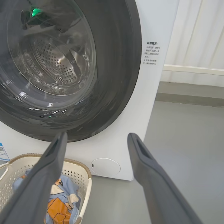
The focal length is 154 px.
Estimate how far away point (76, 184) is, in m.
0.493
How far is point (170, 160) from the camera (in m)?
0.669
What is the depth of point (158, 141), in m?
0.770
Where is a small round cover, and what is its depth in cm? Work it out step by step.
Location: (105, 166)
Edges: (90, 165), (120, 169)
Size in the image = sqrt((120 - 90)^2 + (169 - 165)^2) = 30 px
Real size ≈ 10.5 cm
Distance = focal length * real size / size in the image = 154 * 10.5 / 30 = 53.9 cm
